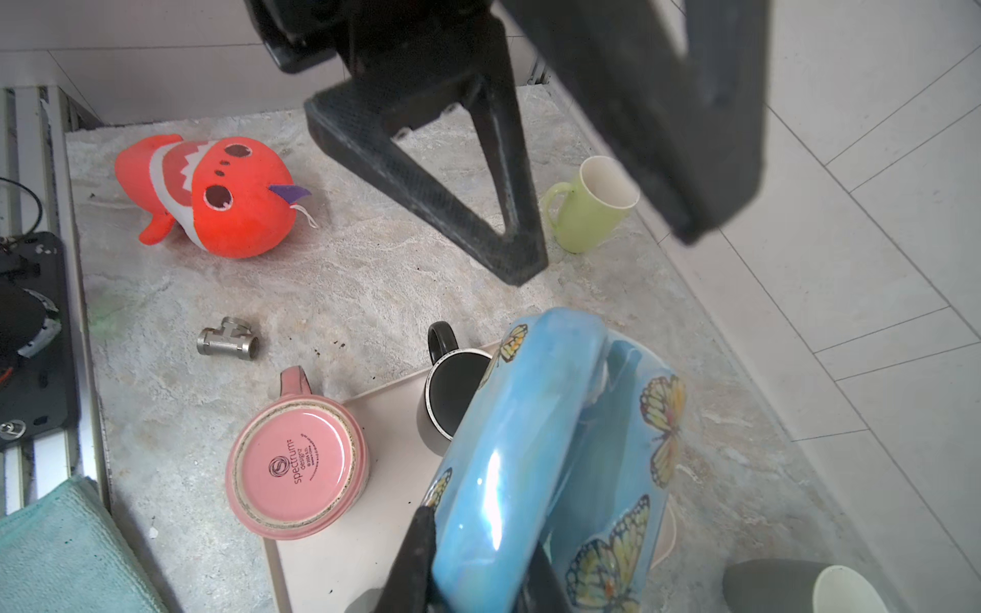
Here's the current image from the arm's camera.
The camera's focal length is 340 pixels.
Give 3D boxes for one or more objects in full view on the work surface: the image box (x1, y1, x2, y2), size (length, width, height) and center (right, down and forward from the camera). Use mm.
1. red shark plush toy: [115, 135, 316, 258]; [184, 109, 93]; [-292, -101, 359] mm

